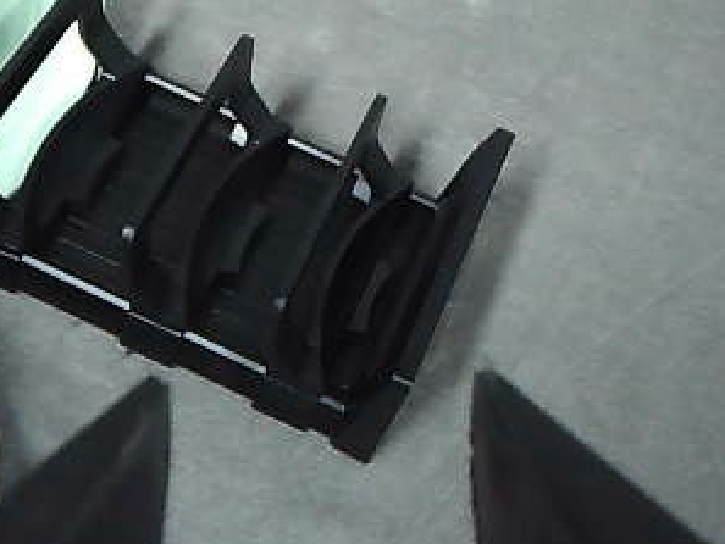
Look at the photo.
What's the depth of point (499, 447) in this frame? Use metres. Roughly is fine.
0.11 m
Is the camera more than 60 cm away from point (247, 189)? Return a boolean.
False
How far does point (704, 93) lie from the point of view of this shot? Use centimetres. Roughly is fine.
56 cm
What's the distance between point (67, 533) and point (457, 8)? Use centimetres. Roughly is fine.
50 cm
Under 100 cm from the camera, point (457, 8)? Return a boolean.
True
